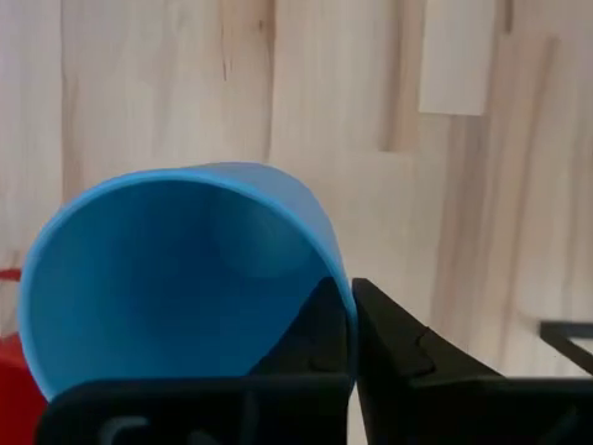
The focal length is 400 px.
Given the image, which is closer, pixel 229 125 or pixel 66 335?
pixel 66 335

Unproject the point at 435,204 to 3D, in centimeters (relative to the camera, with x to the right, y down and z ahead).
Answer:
(9.1, -1.2, 25.7)

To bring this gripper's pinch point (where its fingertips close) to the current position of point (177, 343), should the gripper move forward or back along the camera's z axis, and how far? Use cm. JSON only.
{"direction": "forward", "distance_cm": 2.7}

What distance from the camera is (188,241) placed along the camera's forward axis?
0.161m

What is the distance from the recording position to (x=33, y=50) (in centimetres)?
26.8

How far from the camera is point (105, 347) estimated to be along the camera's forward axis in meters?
0.114

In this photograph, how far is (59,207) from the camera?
0.278m

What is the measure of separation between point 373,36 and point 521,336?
0.219m

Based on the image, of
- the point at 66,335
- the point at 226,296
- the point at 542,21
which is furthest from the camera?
the point at 542,21

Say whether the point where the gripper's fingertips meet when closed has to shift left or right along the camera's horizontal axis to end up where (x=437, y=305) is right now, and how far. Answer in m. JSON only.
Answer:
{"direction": "right", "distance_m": 0.079}

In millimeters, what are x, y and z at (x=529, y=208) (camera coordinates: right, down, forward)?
(151, -9, 252)

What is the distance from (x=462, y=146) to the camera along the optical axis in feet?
0.826

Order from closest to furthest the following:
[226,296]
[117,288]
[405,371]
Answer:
1. [405,371]
2. [117,288]
3. [226,296]

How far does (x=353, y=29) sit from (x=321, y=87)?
0.041 m

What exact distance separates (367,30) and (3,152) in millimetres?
253

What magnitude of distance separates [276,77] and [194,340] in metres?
0.179

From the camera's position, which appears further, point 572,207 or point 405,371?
point 572,207

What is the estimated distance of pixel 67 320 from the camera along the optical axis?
105 mm

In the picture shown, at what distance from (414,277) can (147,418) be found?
0.245 metres

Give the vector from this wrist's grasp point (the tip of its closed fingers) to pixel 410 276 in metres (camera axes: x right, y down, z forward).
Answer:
(0.060, 0.017, 0.154)

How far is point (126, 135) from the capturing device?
0.269 m

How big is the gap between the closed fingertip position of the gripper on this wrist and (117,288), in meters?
0.072

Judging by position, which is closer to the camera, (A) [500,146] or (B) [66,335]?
(B) [66,335]

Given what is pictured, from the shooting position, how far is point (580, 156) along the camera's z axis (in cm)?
24.6

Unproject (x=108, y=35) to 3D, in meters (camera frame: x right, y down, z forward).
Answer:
(-0.121, -0.120, 0.263)

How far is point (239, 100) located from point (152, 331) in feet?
0.565

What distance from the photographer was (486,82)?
24.7 cm
